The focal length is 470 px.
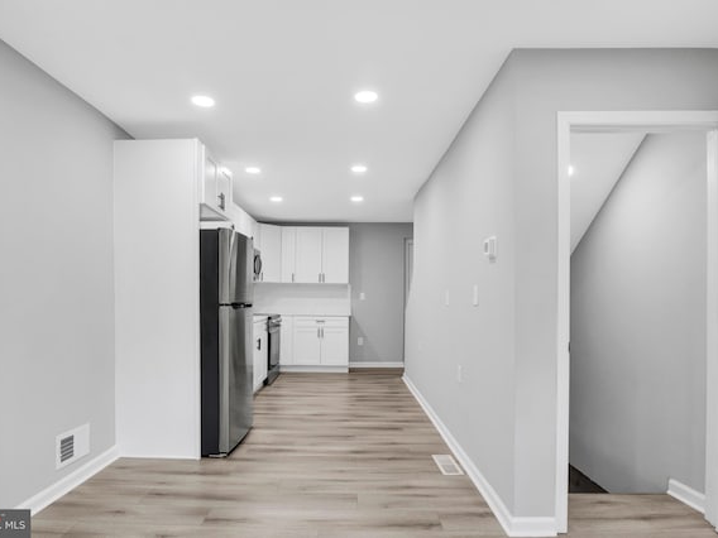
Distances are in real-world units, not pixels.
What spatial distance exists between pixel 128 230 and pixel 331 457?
7.35 ft

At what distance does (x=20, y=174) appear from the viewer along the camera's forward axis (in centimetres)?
246

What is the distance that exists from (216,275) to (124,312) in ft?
2.34

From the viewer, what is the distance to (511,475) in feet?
7.78

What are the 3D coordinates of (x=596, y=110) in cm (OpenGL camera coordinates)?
(119, 80, -242)

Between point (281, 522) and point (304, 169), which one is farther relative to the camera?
point (304, 169)

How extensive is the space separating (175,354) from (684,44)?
3581mm

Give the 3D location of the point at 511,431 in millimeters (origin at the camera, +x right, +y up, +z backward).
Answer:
(760, -812, -2388)

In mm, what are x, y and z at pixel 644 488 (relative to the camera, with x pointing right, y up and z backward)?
(1885, -1452, -3184)

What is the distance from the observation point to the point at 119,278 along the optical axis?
3.42m

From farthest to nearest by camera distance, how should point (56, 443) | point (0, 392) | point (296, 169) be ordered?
point (296, 169) → point (56, 443) → point (0, 392)

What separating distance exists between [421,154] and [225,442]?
286 cm

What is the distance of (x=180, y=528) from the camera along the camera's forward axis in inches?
94.3

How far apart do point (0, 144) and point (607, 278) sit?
4.03m

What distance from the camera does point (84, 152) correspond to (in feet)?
10.1

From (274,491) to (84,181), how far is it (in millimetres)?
2328

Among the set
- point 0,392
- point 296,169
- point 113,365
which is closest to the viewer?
point 0,392

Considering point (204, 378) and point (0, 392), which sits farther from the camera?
point (204, 378)

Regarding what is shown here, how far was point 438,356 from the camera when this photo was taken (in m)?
4.40

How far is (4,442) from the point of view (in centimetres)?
232

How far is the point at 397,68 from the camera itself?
103 inches

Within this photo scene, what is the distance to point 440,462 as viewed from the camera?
3.38 m

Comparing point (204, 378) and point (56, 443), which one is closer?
point (56, 443)
